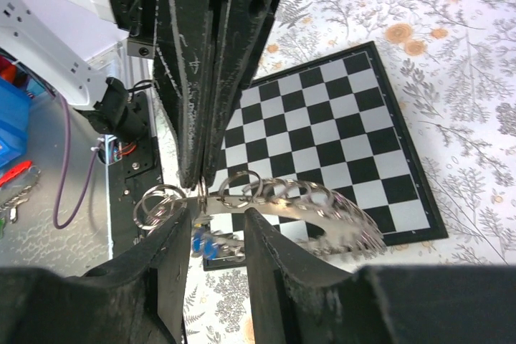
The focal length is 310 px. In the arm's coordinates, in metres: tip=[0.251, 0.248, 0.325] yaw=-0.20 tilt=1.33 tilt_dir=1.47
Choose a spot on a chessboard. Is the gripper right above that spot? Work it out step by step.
Chessboard: at (317, 130)
Where the gripper would land: (313, 280)
Error right in the picture ~ 0.037 m
Error up in the picture ~ 0.212 m
Picture right, in the arm's axes = (cos(yaw), sin(yaw)) = (cos(-0.20), sin(-0.20)) = (0.980, -0.199)
Picture up, in the arm's axes = (-sin(yaw), cos(yaw)) = (0.199, 0.980)
Move = error right * picture right + error up * picture up = 0.037 * (0.980, -0.199) + 0.212 * (0.199, 0.980) = (0.078, 0.200) m
Target = tip + move = (0.251, 0.248) + (0.078, 0.200) = (0.329, 0.448) m
Distance to move = sqrt(0.078**2 + 0.200**2) = 0.215 m
Lined up (within 0.02 m)? 0.215 >= 0.02, so no
